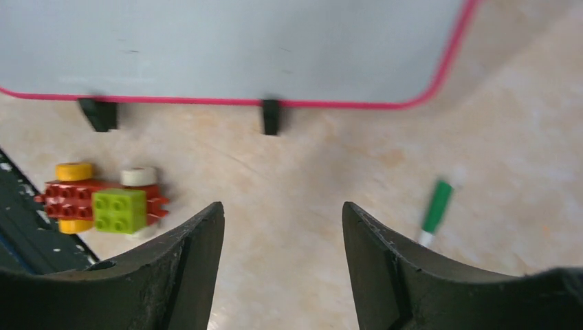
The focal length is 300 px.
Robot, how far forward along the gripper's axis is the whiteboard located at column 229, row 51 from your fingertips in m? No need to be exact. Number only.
0.09

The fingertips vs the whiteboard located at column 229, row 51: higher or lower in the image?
lower

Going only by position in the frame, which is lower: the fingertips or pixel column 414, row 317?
pixel column 414, row 317

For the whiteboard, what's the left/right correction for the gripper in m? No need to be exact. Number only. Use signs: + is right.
-0.03

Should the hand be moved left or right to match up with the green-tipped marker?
right

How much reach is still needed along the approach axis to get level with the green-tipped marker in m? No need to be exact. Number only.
0.05

